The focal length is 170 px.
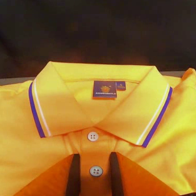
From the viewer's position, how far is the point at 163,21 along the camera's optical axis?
21.78 inches

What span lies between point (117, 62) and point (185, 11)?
39.1 cm

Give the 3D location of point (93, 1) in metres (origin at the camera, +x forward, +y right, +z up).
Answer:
(0.489, -0.013, 0.381)

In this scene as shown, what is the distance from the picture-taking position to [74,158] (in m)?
0.139

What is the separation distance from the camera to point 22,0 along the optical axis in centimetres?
45.8

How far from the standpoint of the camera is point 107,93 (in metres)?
0.214

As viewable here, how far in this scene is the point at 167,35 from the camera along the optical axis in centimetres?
60.2

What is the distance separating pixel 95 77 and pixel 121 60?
50.0cm

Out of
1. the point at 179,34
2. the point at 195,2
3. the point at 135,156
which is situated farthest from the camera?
the point at 179,34

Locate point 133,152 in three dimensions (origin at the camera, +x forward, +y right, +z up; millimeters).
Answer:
(158, 35, -63)

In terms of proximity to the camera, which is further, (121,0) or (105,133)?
(121,0)

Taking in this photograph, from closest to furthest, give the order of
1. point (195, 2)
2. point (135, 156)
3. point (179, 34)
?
point (135, 156)
point (195, 2)
point (179, 34)

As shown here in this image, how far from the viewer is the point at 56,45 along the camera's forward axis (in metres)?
0.632

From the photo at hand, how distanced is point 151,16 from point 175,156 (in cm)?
58.3

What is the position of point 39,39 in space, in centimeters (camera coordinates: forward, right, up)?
(60.6, -23.4, 26.6)

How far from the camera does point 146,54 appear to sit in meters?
0.679

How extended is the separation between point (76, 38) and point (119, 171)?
60.2 cm

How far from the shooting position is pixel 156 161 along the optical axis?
14.8 cm

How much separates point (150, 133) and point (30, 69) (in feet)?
2.304

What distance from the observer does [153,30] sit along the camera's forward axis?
587 millimetres

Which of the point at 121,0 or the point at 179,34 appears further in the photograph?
the point at 179,34

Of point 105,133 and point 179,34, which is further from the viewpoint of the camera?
point 179,34

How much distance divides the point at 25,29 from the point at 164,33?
1.826ft
